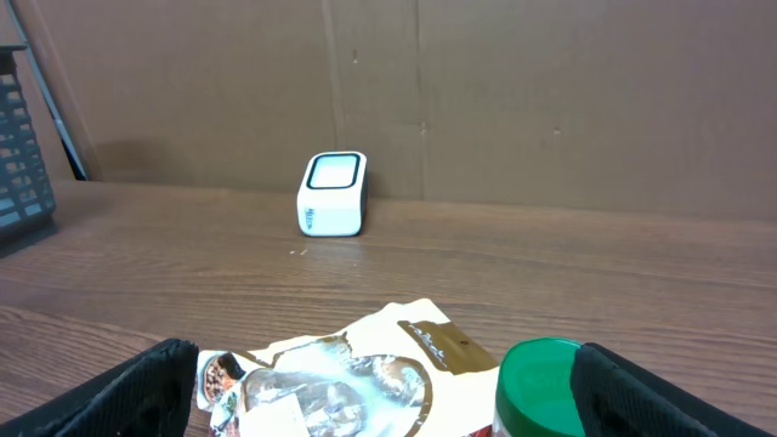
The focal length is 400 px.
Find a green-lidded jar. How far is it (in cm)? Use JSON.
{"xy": [536, 401], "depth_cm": 19.9}
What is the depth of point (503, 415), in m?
0.210
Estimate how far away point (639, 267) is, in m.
0.438
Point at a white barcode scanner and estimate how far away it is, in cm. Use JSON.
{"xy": [333, 188], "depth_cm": 55.3}
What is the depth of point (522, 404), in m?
0.198
